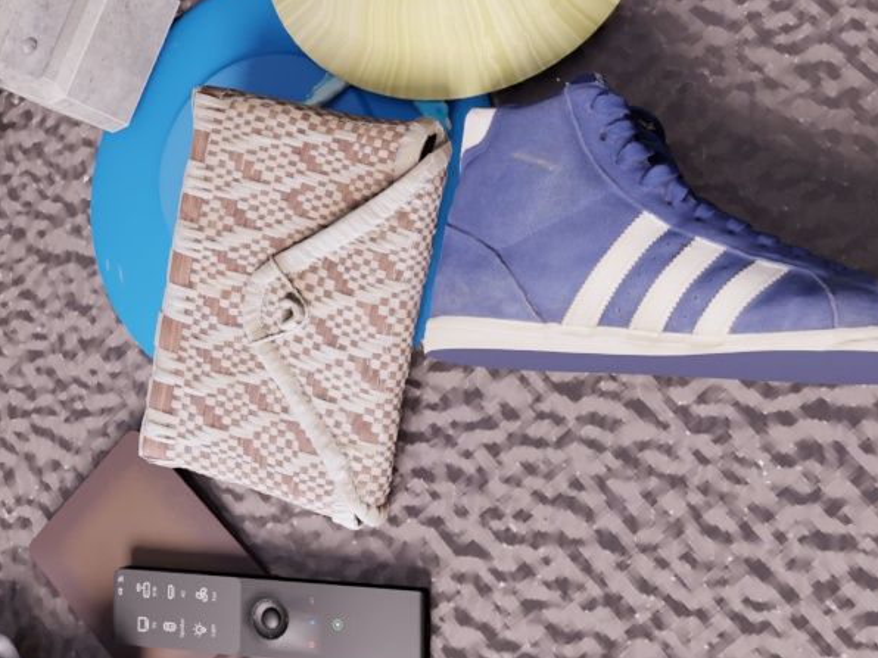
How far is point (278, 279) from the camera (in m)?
0.586
